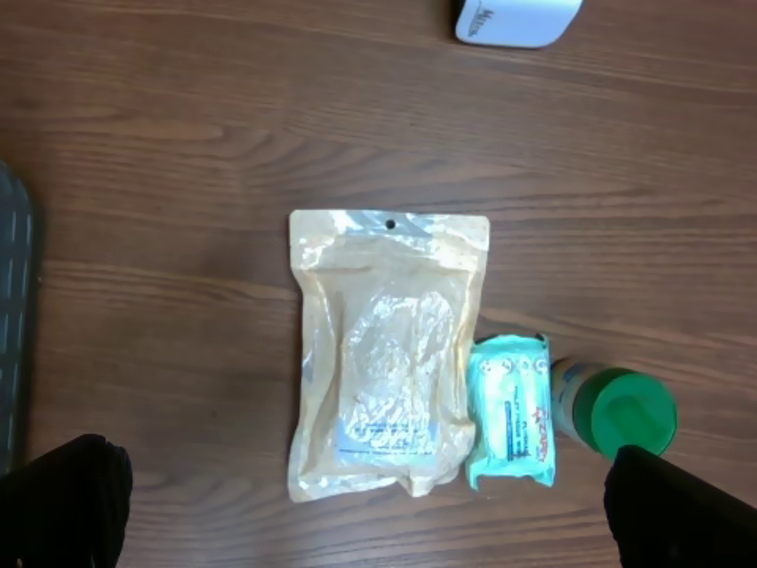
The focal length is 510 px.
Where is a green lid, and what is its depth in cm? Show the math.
Location: (634, 415)
Edges: (592, 418), (675, 410)
Apparent size = √((675 - 592)² + (418 - 410)²) = 83 px
Actual size ≈ 6.2 cm
Distance from the camera = focal length × actual size / apparent size = 510 × 6.2 / 83 = 38.1 cm
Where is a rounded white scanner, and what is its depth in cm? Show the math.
Location: (497, 22)
Edges: (458, 23), (570, 23)
Apparent size = 570 - 458 = 112 px
Actual size ≈ 8.8 cm
Distance from the camera = focal length × actual size / apparent size = 510 × 8.8 / 112 = 40.1 cm
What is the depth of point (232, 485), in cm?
41.9
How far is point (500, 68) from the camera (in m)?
0.439
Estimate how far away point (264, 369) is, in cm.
42.1
